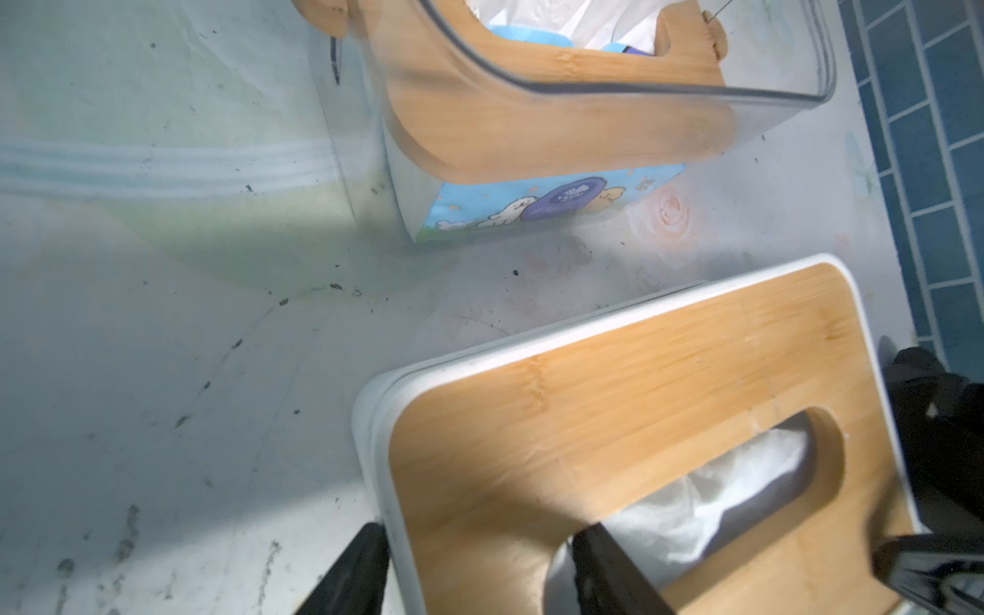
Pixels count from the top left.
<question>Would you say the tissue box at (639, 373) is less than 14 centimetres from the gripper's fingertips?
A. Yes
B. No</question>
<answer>A</answer>
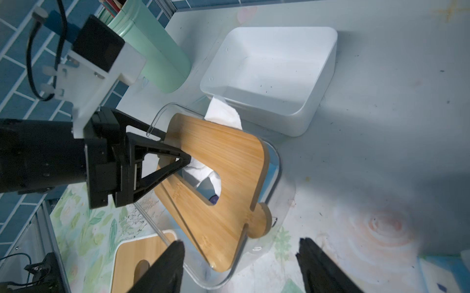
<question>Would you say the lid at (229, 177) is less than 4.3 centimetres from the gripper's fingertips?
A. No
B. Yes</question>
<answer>A</answer>
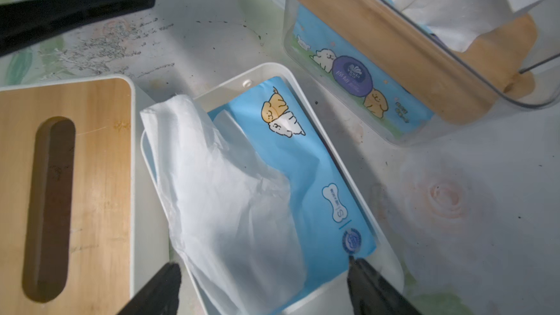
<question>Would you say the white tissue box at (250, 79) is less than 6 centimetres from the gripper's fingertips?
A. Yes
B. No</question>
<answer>B</answer>
